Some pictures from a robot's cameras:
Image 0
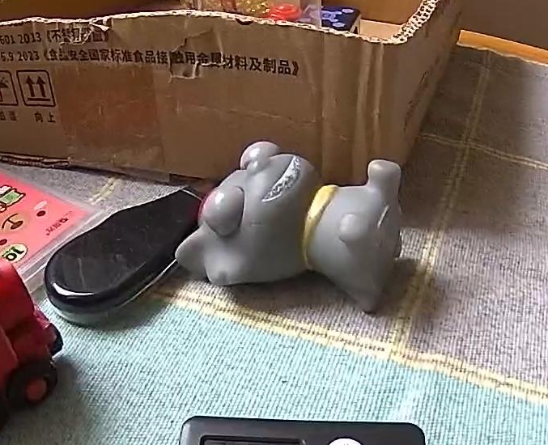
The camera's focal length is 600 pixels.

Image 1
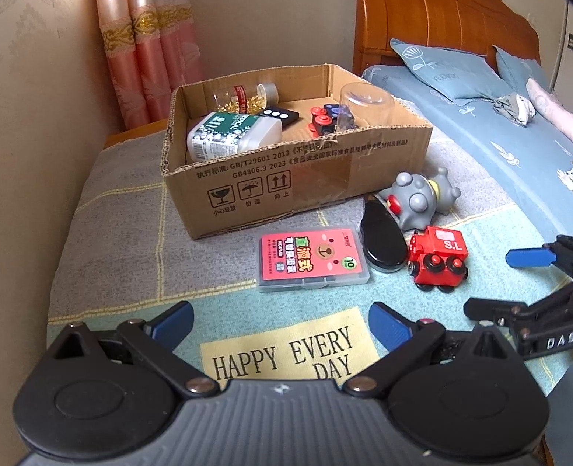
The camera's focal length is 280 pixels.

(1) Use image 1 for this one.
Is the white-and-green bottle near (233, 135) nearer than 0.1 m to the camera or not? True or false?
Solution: False
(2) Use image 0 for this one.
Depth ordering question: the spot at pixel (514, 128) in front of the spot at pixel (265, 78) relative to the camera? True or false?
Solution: False
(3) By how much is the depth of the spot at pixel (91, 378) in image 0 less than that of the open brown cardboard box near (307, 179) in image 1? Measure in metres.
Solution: 0.045 m
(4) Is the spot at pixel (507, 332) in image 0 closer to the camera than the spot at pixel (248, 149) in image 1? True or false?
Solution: True
